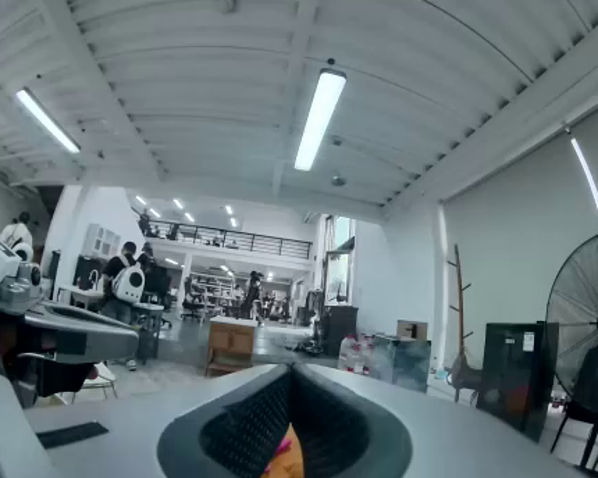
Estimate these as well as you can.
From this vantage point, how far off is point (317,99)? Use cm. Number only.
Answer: 149.0
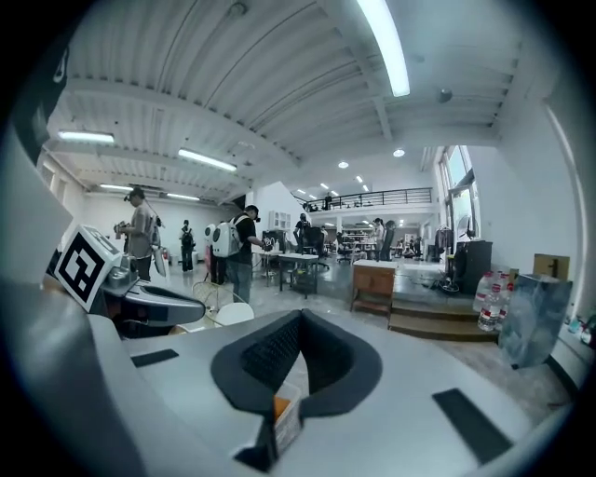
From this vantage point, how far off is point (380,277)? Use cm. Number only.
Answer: 178.2
